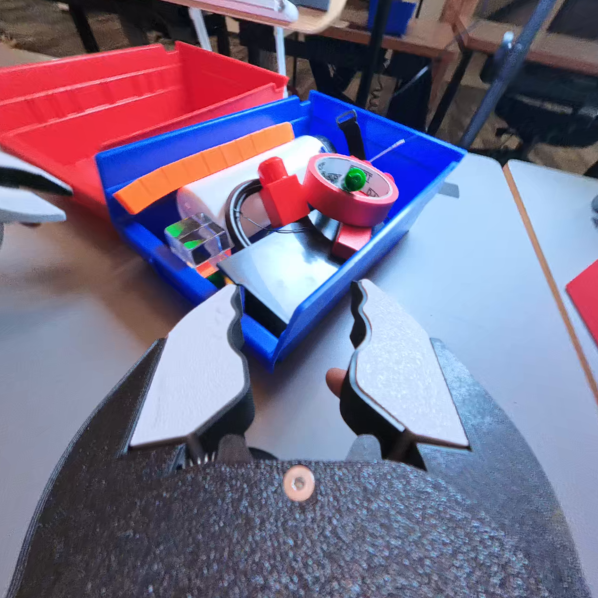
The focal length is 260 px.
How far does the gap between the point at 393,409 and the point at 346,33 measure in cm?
169.9

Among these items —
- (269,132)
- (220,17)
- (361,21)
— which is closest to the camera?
(269,132)

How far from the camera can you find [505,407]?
0.723 feet

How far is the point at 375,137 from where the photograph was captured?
1.060 ft

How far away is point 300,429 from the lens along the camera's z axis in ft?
0.642

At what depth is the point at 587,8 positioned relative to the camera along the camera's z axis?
1.445 m

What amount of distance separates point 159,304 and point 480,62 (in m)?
4.733

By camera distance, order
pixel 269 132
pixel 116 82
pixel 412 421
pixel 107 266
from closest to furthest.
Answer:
pixel 412 421
pixel 107 266
pixel 269 132
pixel 116 82

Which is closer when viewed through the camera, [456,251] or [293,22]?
[456,251]

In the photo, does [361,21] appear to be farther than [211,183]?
Yes

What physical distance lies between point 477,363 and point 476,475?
232 mm

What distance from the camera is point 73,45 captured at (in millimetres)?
2850

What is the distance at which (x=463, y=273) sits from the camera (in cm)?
31.3

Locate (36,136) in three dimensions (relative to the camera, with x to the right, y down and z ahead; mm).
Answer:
(-323, -200, 321)

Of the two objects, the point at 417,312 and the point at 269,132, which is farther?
the point at 269,132

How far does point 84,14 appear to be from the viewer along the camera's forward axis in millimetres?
1744

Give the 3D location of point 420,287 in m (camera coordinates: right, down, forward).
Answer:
(0.138, -0.012, 0.293)

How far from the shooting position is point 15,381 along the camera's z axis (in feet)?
0.648

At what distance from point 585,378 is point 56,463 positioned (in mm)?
441

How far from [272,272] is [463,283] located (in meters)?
0.236

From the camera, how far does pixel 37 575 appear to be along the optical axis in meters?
0.042

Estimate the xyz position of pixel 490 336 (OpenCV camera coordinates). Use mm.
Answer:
(195, 39, 262)

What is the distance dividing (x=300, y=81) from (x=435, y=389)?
3.746 meters
